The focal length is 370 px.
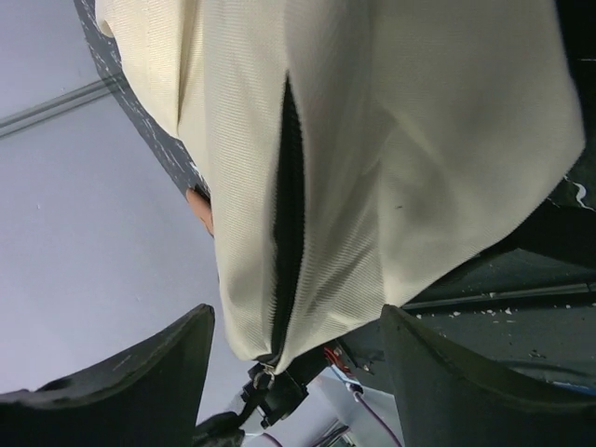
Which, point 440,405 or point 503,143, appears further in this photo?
point 503,143

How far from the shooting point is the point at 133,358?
0.09m

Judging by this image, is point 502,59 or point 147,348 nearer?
point 147,348

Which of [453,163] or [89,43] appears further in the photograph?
[89,43]

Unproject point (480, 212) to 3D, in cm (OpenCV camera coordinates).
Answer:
(8.4, -0.7, 16.9)

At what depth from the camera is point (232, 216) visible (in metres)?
0.15

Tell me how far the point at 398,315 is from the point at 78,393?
0.311ft

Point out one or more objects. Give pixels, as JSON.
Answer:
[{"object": "zipper", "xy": [287, 214]}]

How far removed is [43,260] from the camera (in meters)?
0.78

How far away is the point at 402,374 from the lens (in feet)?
0.38

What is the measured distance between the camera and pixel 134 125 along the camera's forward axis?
871 mm

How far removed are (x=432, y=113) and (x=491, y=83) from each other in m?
0.03

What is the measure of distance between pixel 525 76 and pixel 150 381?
0.17 meters

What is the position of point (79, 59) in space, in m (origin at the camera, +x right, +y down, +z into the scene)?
(-0.532, -0.403, 0.863)

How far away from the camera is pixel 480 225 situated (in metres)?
0.17

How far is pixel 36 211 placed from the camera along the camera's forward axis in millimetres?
786

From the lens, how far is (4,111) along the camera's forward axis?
0.80 meters

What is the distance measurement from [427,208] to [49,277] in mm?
859
